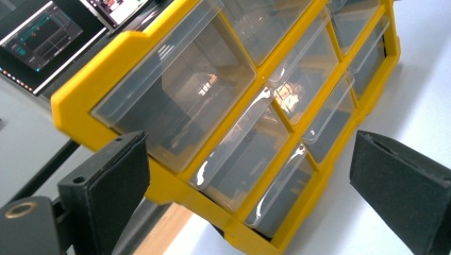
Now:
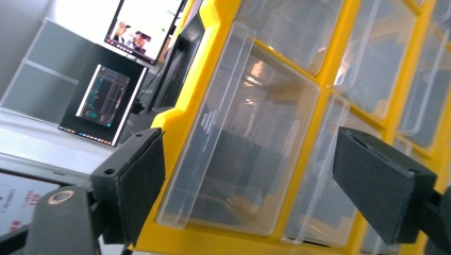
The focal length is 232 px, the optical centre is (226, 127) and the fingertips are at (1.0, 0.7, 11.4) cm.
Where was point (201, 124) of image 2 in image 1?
[158, 52]
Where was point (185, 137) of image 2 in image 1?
[142, 56]
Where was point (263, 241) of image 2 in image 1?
[174, 175]
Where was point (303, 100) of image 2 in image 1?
[241, 81]
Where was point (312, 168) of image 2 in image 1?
[224, 141]
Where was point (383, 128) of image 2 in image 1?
[293, 131]
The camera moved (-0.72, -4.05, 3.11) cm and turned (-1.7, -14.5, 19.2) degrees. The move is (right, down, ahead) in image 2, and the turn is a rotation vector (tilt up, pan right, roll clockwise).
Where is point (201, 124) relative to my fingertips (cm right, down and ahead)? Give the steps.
Match in image 1: (158, 52)
Lens distortion: small
Corrected for the turn = (158, 52) rotated by (1.7, 14.5, -19.2) degrees = (196, 65)
Shift in y = 65 - 124 = -59 px
Pixels from centre = 65 - 127 = -62 px
Depth = (focal length * move down - pixels from centre * move ahead) / shift = (232 * (-4.05) - (-62) * 3.11) / (-59) = (-939.6 - (-192.82)) / (-59) = -746.78 / (-59) = 12.7 cm
Right of the camera = (x - centre x) * depth / focal length = (201 - 226) * 12.7 / 232 = -1.4 cm
Down from the camera = (y - centre y) * depth / focal length = (124 - 127) * 12.7 / 232 = -0.2 cm
From the fingertips = (right, down, depth) - fingertips = (-1.4, -0.2, 12.7) - (1.0, 0.7, 11.4) = (-2.4, -0.9, 1.3) cm
Between the fingers? no
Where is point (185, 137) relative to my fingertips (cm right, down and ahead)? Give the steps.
Match in image 1: (142, 56)
Lens distortion: small
Corrected for the turn = (142, 56) rotated by (1.7, 14.5, -19.2) degrees = (184, 74)
Shift in y = 74 - 137 = -63 px
Pixels from centre = 74 - 127 = -53 px
Depth = (focal length * move down - pixels from centre * move ahead) / shift = (232 * (-4.05) - (-53) * 3.11) / (-63) = (-939.6 - (-164.83)) / (-63) = -774.77 / (-63) = 12.3 cm
Right of the camera = (x - centre x) * depth / focal length = (185 - 226) * 12.3 / 232 = -2.2 cm
Down from the camera = (y - centre y) * depth / focal length = (137 - 127) * 12.3 / 232 = 0.5 cm
From the fingertips = (right, down, depth) - fingertips = (-2.2, 0.5, 12.3) - (1.0, 0.7, 11.4) = (-3.2, -0.2, 0.9) cm
Between the fingers? maybe
